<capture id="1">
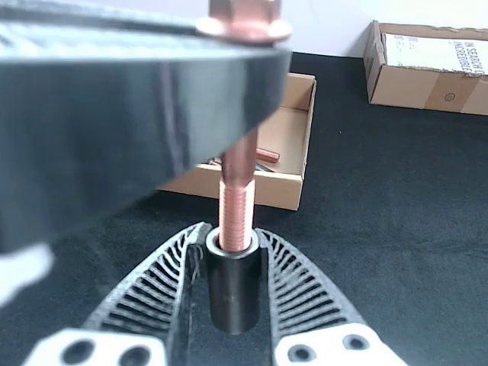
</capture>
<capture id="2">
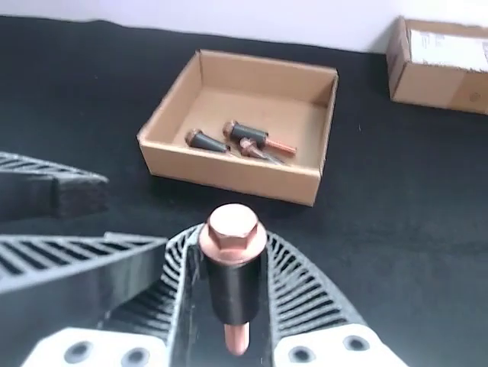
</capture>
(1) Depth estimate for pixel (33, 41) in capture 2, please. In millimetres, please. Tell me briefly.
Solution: It's about 526 millimeters away.
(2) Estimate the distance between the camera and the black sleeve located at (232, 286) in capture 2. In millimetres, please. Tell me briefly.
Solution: I'd say 117 millimeters.
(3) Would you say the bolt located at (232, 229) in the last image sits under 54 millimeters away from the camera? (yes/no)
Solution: No.
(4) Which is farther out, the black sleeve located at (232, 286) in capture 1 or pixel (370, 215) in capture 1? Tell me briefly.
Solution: pixel (370, 215) in capture 1
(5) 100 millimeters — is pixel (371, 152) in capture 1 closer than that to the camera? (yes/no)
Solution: No.
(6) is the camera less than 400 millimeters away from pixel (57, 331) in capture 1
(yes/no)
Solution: Yes.
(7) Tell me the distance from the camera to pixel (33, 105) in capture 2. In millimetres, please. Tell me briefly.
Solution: It's about 422 millimeters away.
